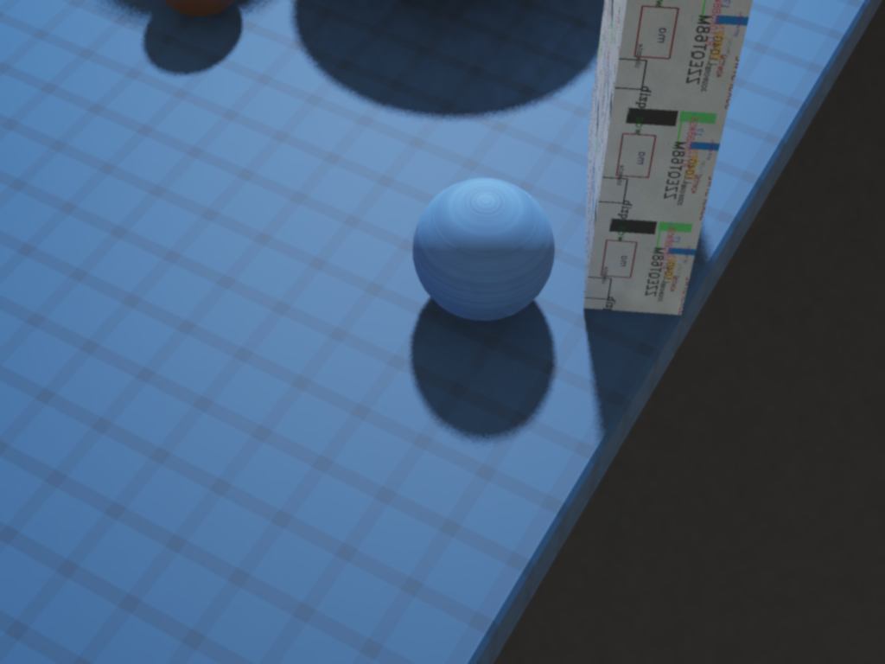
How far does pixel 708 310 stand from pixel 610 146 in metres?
0.96

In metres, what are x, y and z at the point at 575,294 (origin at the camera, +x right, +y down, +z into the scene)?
(0.051, -0.015, 0.554)

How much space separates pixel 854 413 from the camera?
4.402ft

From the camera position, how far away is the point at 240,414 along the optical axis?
1.699 feet

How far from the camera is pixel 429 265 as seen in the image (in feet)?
1.69

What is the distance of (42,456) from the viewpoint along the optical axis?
19.92 inches

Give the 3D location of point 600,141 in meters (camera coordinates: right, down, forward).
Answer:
(0.057, -0.069, 0.517)

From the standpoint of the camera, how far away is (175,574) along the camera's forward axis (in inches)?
18.82

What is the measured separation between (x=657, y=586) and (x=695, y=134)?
815 millimetres

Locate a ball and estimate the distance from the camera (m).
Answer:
[483, 249], 0.506 m

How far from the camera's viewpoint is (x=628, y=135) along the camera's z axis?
475 mm

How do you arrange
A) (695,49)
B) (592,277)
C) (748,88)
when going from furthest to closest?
(748,88) > (592,277) > (695,49)

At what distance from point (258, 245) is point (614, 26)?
0.564 ft

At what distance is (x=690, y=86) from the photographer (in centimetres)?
45.6

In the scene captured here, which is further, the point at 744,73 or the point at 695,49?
the point at 744,73

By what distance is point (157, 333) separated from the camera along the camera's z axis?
0.54 meters

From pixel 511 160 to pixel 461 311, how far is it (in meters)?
0.10
